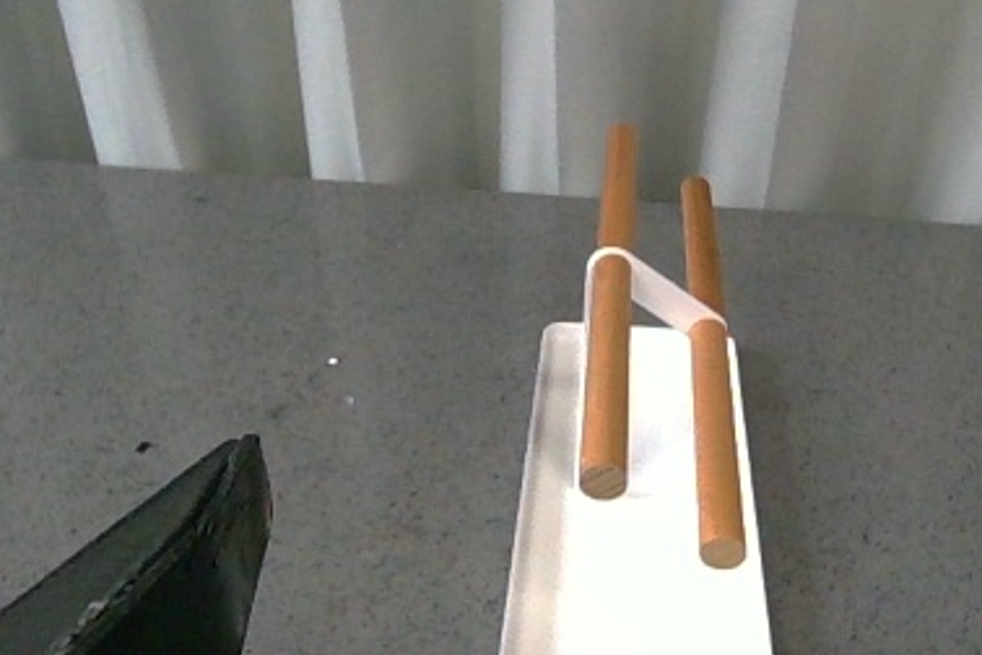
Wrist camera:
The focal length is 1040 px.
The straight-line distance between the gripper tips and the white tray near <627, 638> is 34.3cm.
